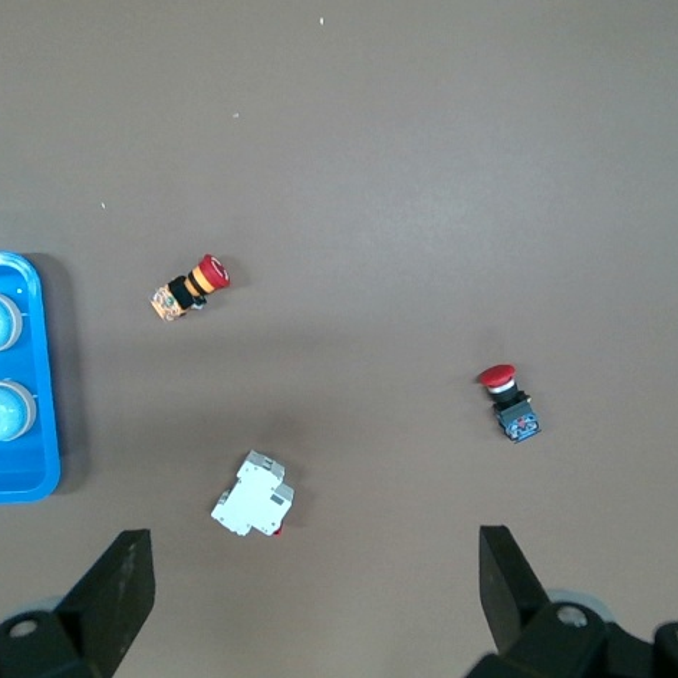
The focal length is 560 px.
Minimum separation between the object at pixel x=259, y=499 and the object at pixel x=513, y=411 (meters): 0.226
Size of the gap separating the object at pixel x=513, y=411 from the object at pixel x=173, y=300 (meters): 0.277
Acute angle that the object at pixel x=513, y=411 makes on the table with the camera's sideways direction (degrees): 64
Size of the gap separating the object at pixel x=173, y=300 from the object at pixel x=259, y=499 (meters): 0.159
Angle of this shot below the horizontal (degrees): 82
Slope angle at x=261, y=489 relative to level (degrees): 6
